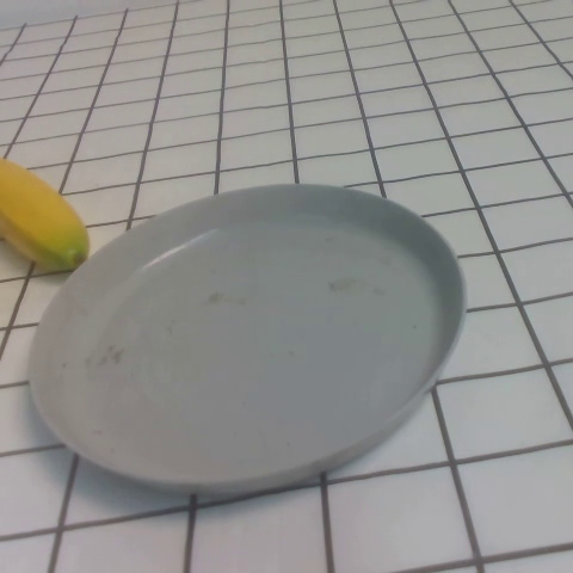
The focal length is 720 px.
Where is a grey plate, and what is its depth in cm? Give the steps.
Pixel: (238, 334)
Endpoints: (30, 383), (465, 297)
Apparent size = √((465 − 30)² + (383 − 297)²) = 443 px
Physical size ≈ 18.9 cm
Depth = focal length × physical size / apparent size = 720 × 18.9 / 443 = 30.7 cm
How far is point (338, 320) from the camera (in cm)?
33.9
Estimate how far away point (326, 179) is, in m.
0.44
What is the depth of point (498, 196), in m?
0.41
